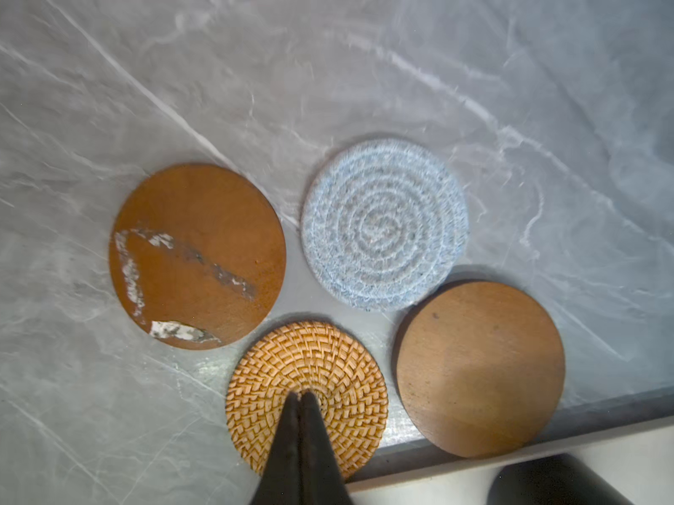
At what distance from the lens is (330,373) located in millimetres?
189

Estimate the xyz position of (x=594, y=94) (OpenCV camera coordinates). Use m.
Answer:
(0.168, -0.098, 0.210)

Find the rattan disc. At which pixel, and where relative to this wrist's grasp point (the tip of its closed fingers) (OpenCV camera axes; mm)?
(348, 367), offset (19, 21, 96)

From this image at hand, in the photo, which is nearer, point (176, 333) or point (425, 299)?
point (176, 333)

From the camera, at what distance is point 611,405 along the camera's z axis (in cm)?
22.6

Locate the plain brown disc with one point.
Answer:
[480,369]

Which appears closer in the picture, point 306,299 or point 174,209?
point 174,209

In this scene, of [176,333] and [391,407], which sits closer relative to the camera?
[176,333]

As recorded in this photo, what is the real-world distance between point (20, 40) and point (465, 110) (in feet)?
0.95

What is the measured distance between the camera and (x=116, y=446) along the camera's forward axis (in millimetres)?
176

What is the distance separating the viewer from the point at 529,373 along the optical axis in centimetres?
20.2

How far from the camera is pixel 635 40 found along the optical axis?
21.2 centimetres

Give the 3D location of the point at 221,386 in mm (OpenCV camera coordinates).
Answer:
(-79, 85, 184)

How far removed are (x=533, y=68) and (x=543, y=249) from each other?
0.367 ft

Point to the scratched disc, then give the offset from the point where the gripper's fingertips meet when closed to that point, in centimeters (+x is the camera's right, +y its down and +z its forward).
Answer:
(197, 256), offset (-7.4, -4.7, 7.2)

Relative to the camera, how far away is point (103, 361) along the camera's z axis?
0.17 meters

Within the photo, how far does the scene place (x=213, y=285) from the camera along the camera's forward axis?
0.17 m

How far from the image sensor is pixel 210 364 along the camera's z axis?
0.18m

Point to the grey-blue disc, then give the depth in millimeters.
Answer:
(383,225), 187 millimeters

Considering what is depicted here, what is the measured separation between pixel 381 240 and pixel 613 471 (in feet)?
0.73

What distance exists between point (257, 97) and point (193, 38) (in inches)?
2.09
